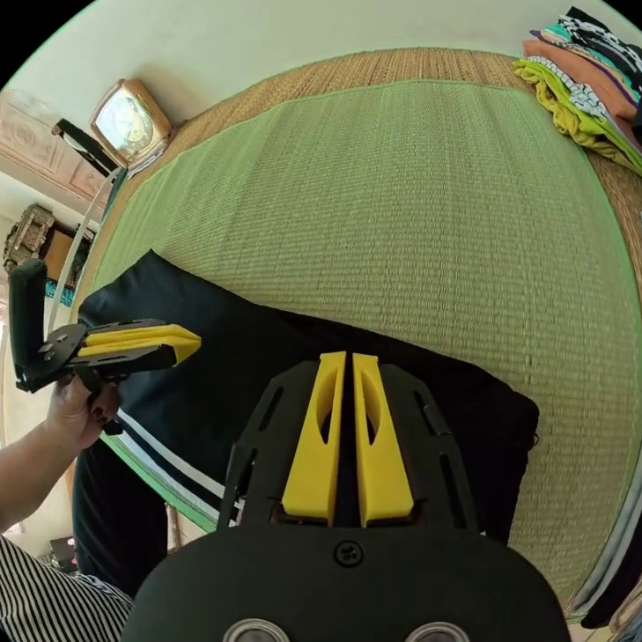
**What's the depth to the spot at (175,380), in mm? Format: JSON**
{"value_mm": 283}

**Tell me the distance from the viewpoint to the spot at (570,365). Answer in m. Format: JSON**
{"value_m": 0.136}

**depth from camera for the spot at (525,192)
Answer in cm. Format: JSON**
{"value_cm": 19.4}

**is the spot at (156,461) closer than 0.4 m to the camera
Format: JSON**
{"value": true}

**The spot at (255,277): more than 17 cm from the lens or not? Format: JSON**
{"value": true}

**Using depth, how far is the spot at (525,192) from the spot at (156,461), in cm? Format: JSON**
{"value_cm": 55.8}

